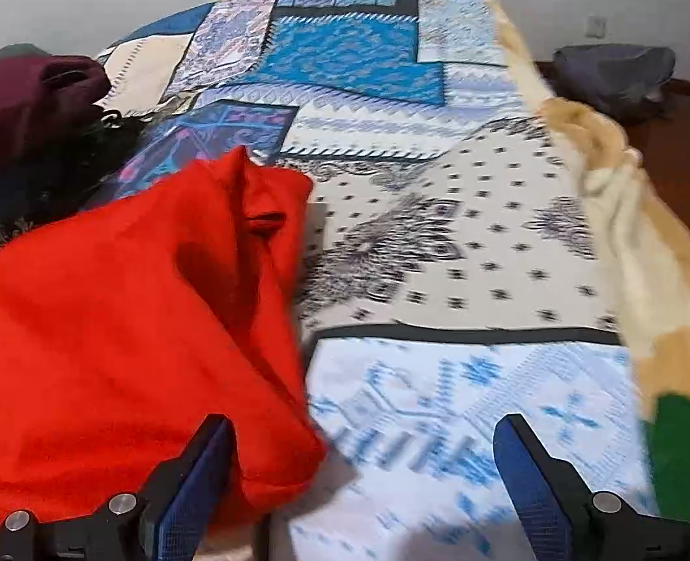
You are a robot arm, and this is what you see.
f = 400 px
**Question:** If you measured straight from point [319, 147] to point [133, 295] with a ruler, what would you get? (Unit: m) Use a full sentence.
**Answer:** Taking depth into account, point [319, 147] and point [133, 295] are 0.221 meters apart.

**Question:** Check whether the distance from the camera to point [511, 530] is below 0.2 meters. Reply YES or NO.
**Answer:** YES

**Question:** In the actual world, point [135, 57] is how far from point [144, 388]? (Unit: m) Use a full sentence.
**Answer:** The actual distance between point [135, 57] and point [144, 388] is close to 0.678 meters.

